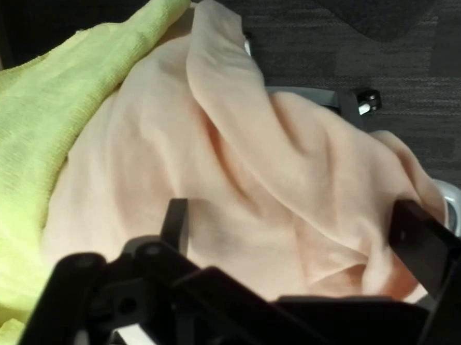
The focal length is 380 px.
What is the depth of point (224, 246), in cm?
16.8
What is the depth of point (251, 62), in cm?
19.4
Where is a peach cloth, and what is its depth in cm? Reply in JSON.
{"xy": [292, 181], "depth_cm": 15.7}
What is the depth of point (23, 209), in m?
0.190
